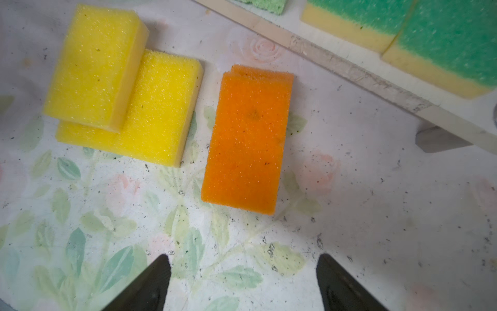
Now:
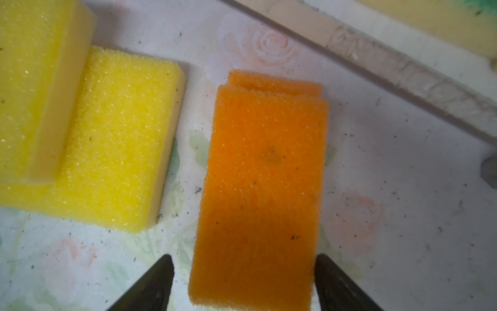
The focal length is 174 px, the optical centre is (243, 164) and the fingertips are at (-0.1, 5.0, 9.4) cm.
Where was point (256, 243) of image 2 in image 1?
[242, 167]
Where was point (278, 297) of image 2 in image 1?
[255, 200]
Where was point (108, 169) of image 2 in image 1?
[152, 126]
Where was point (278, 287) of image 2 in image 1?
[256, 194]
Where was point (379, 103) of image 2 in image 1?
[339, 89]
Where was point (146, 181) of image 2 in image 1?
[176, 134]
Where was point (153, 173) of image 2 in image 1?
[180, 129]
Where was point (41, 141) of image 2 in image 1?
[117, 104]
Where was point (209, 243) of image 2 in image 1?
[214, 166]
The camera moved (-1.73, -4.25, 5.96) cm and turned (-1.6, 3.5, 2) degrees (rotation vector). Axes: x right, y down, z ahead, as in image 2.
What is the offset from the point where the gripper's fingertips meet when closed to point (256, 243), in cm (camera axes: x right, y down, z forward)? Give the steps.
Same point in image 1: (242, 167)
Lens distortion: small
With the camera's turn undone = (242, 167) rotated by (1.6, -3.5, -2) degrees = (231, 162)
Disparity in y = 162 - 243 = -81 px
Pixels from centre = 162 - 164 = -2 px
Depth = (focal length * move down - pixels from centre * move ahead) / disparity = (174 * (-4.25) - (-2) * 5.96) / (-81) = (-739.5 - (-11.92)) / (-81) = -727.58 / (-81) = 9.0 cm
Right of the camera ~ 0.6 cm
Down from the camera ~ 3.8 cm
From the fingertips = (right, down, depth) - fingertips = (0.6, 3.8, 9.0) - (-0.1, 5.0, 9.4) = (0.7, -1.2, -0.4) cm
Would the fingertips close on that exact spot? maybe
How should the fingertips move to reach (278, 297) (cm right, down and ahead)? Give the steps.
Same point in image 1: (255, 200)
Lens distortion: small
With the camera's turn undone = (255, 200) rotated by (1.6, -3.5, -2) degrees = (245, 195)
Disparity in y = 195 - 297 = -102 px
Pixels from centre = 195 - 164 = 31 px
Depth = (focal length * move down - pixels from centre * move ahead) / disparity = (174 * (-4.25) - 31 * 5.96) / (-102) = (-739.5 - 184.76) / (-102) = -924.26 / (-102) = 9.1 cm
Right of the camera ~ 1.8 cm
Down from the camera ~ 6.5 cm
From the fingertips = (right, down, depth) - fingertips = (1.8, 6.5, 9.1) - (-0.1, 5.0, 9.4) = (1.9, 1.5, -0.3) cm
Would the fingertips close on that exact spot? maybe
